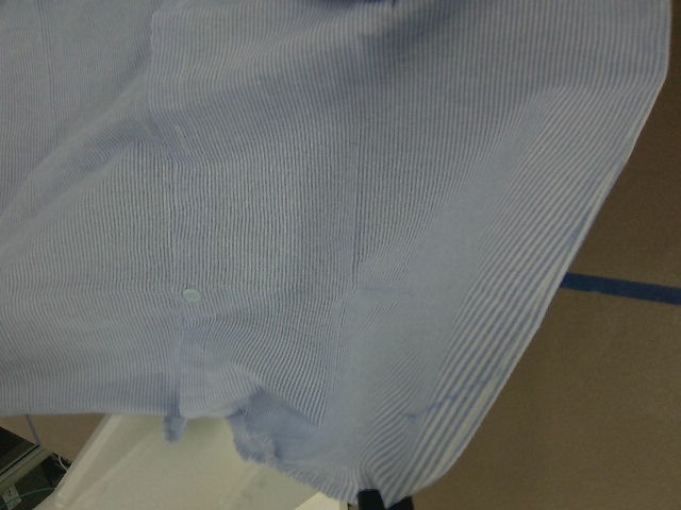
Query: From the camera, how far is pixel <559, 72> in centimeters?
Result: 23.5
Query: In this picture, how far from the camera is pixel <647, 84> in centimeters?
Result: 21.9
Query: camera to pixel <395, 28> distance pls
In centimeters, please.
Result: 24.6
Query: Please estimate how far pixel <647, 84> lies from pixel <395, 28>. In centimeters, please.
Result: 11.9
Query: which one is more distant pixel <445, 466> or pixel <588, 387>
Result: pixel <588, 387>
